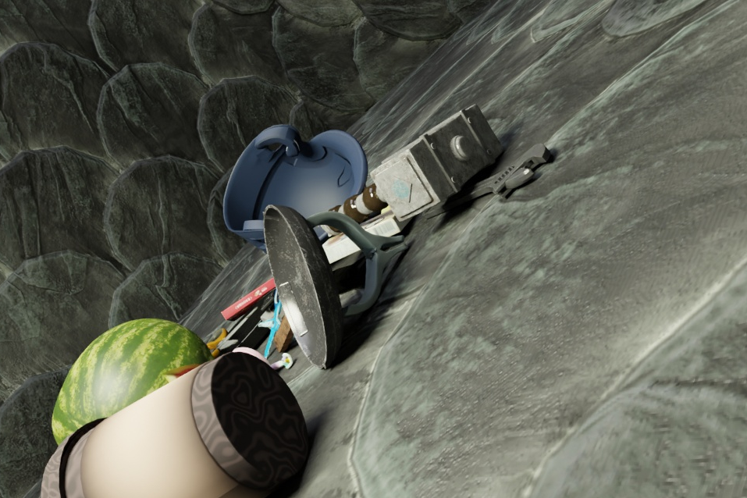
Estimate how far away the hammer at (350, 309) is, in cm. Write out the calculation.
Opposite edges: (258, 325), (384, 277)
True size across the line of sight ~ 21.0 cm
Size in the image = sqrt((384 - 258)**2 + (325 - 277)**2) = 135 px
Focal length ~ 720 px
Depth = focal length * true size / size in the image = 720 * 21.0 / 135 = 112.0 cm
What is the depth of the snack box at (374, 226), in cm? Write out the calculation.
Opposite edges: (328, 262), (406, 223)
True size across the line of sight ~ 12.9 cm
Size in the image = sqrt((406 - 328)**2 + (262 - 223)**2) = 87 px
Depth = focal length * true size / size in the image = 720 * 12.9 / 87 = 106.8 cm
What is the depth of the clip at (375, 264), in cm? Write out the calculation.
Opposite edges: (326, 211), (366, 310)
True size across the line of sight ~ 13.4 cm
Size in the image = sqrt((366 - 326)**2 + (310 - 211)**2) = 107 px
Depth = focal length * true size / size in the image = 720 * 13.4 / 107 = 90.2 cm
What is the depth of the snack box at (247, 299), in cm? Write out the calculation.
Opposite edges: (223, 318), (275, 283)
True size across the line of sight ~ 12.9 cm
Size in the image = sqrt((275 - 223)**2 + (318 - 283)**2) = 63 px
Depth = focal length * true size / size in the image = 720 * 12.9 / 63 = 147.4 cm
